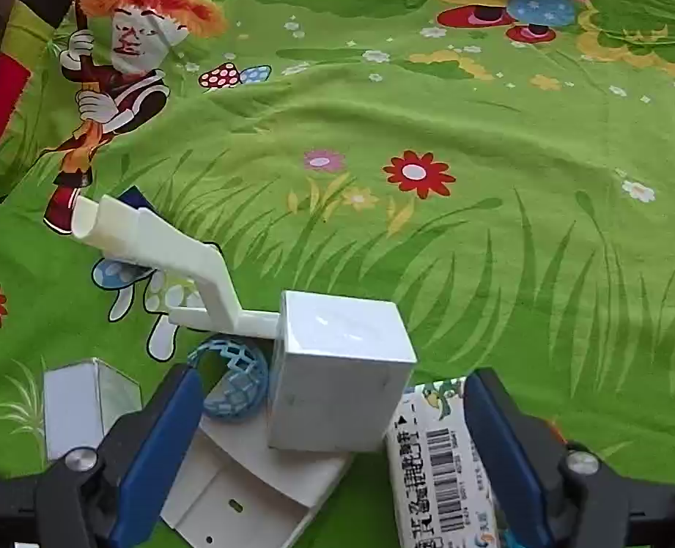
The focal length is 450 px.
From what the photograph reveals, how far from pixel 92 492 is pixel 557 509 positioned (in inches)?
3.37

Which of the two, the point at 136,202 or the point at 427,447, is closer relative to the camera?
the point at 427,447

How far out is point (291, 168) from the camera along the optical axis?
264mm

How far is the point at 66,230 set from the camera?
270mm

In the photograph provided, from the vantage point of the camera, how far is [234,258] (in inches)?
9.29

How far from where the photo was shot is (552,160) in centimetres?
22.9

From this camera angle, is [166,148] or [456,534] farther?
[166,148]

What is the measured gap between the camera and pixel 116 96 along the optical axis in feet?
1.07

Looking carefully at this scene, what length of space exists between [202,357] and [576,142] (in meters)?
0.23

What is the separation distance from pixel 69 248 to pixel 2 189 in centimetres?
11.5

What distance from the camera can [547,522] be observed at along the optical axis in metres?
0.07

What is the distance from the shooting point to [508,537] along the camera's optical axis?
0.13m

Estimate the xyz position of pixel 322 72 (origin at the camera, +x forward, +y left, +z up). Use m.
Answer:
(0.310, 0.011, 0.149)

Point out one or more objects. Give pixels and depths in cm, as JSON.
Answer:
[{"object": "barcode box", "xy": [445, 499], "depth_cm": 13.7}, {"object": "white cube box", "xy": [339, 374], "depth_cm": 13.1}]

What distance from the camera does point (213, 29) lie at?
13.59 inches

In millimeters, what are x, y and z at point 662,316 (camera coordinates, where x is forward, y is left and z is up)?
(170, -151, -22)

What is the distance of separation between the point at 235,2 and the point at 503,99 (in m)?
0.26

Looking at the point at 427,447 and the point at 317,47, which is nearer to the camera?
the point at 427,447
